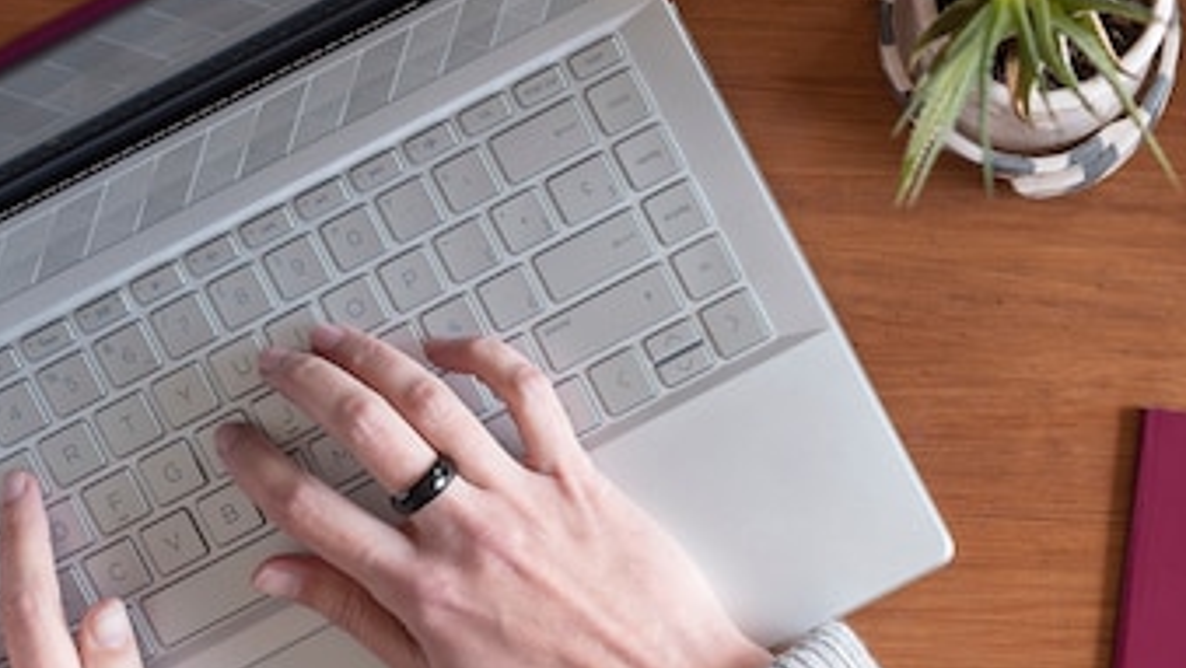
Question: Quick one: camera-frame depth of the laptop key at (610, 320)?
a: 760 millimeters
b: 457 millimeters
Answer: a

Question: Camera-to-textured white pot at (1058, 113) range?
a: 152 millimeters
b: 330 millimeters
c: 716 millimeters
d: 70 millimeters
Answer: c

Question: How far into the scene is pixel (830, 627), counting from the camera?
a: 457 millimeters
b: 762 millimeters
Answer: b

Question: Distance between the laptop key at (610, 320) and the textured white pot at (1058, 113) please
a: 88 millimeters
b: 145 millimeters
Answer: b

